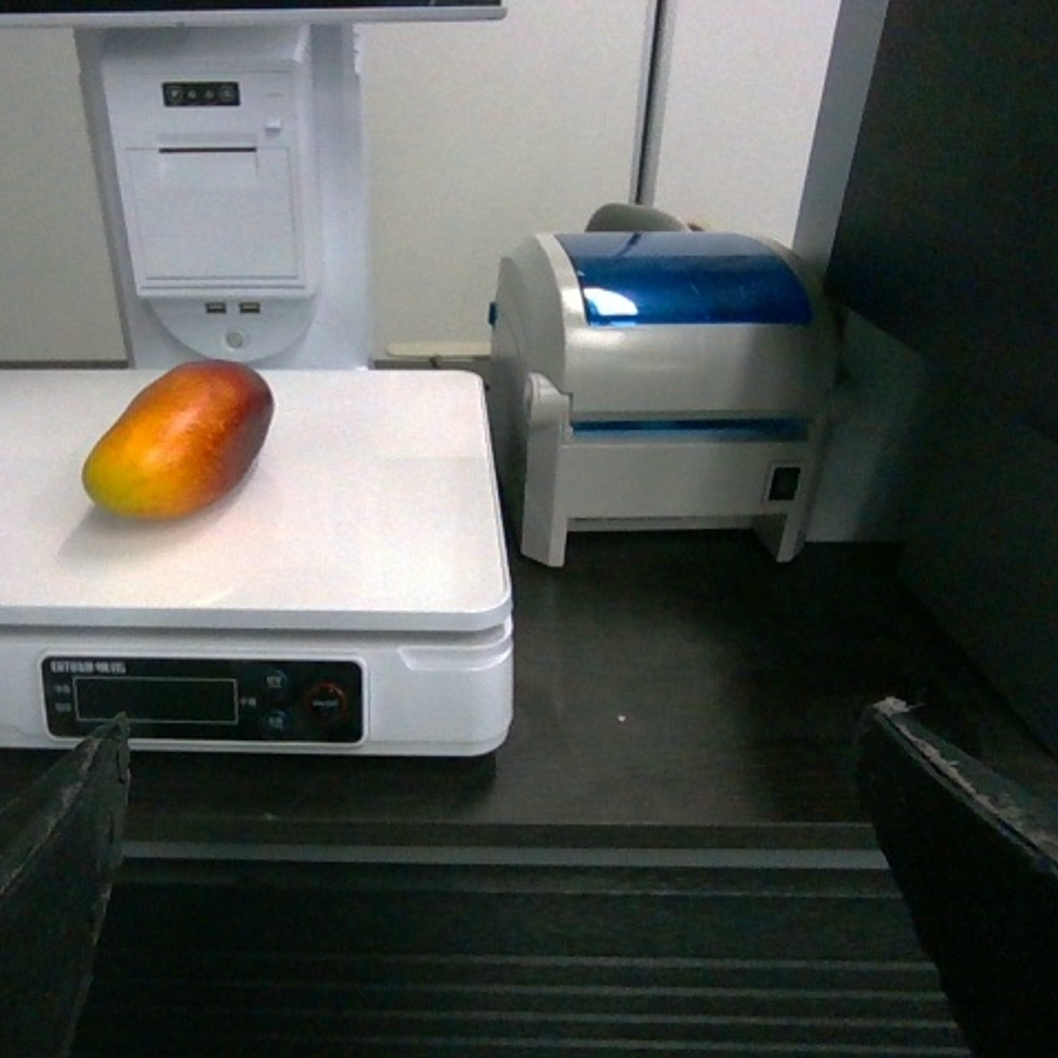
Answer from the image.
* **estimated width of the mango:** 6.0 centimetres
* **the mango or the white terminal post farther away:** the white terminal post
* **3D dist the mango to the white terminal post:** 25.9 centimetres
